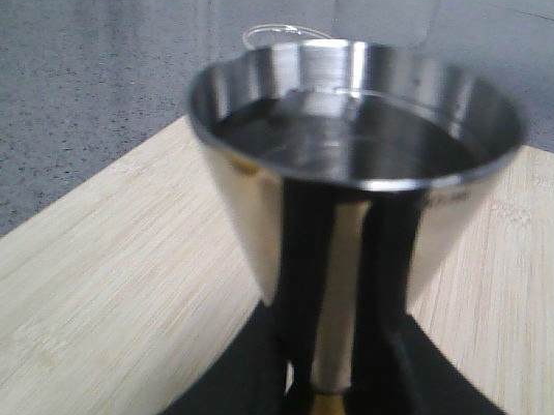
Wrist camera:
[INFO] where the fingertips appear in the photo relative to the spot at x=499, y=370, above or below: above
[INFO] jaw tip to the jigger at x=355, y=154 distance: 1.6 inches
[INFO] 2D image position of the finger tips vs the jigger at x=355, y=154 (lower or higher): lower
